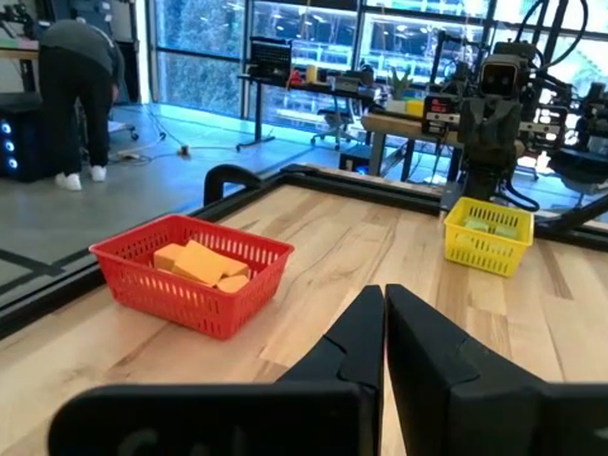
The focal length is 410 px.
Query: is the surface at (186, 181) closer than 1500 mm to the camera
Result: No.
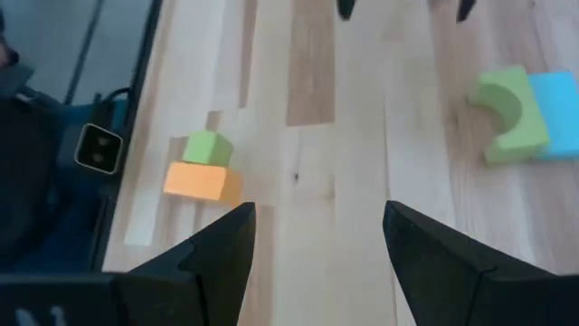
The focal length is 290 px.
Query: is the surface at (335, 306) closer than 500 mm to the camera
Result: Yes.
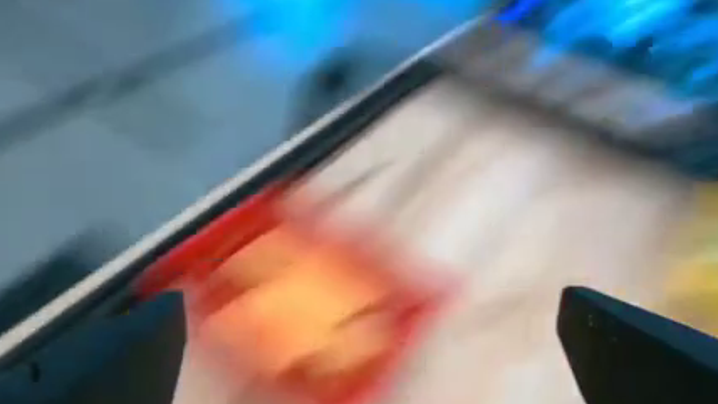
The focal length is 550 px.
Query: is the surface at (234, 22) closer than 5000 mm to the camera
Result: Yes.
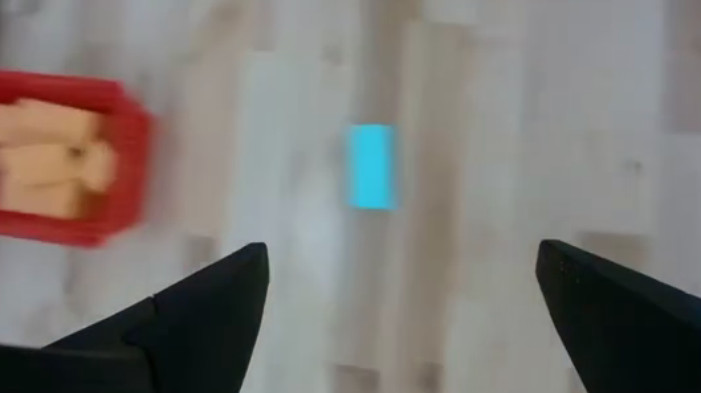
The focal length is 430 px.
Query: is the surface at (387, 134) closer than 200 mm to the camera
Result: No.
